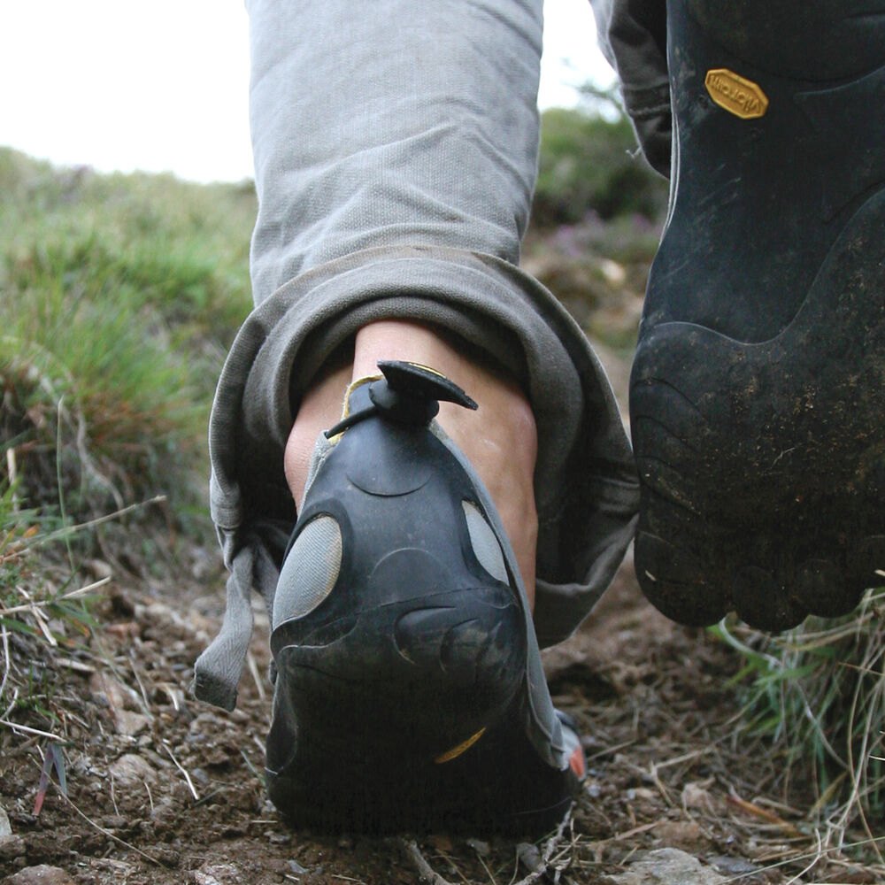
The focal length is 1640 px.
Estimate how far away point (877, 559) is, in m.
0.502
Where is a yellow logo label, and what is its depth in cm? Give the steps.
Location: (736, 94)
Edges: (707, 75), (765, 112)
Size in pixels = sqrt((765 - 707)^2 + (112 - 75)^2) = 69 px
True size: about 2.1 cm
Depth = focal length * true size / size in pixels = 1640 * 2.1 / 69 = 49.9 cm
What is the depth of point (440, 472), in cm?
45.2
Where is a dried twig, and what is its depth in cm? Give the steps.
Location: (182, 772)
Edges: (164, 741), (199, 800)
Size in pixels = sqrt((199 - 164)^2 + (800 - 741)^2) = 69 px
True size: about 2.2 cm
Depth = focal length * true size / size in pixels = 1640 * 2.2 / 69 = 52.3 cm
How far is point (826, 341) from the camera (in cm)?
49.4
